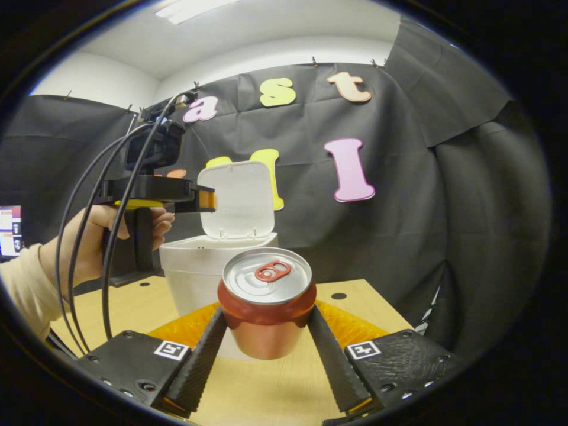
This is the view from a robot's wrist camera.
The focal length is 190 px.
Operator: how far away is the point at (327, 155) from the camera in this shot
Use inches. Reply in plain English.
Robot: I'd estimate 29.3 inches.
Operator: Depth estimate for the point at (349, 250), please. Use inches. Reply in plain English.
Robot: Somewhere near 28.4 inches.
Operator: Compare the depth of the point at (228, 287) and the point at (316, 180); which is closer to the camera? Reply in plain English.
Robot: The point at (228, 287) sits closer.
Operator: Between the point at (203, 179) and the point at (254, 81), what's closest to the camera? Reply in plain English.
Robot: The nearer one is the point at (203, 179).
Operator: Could you estimate how far the point at (293, 90) is from the camera? Use inches. Reply in plain English.
Robot: It's about 31.4 inches away.
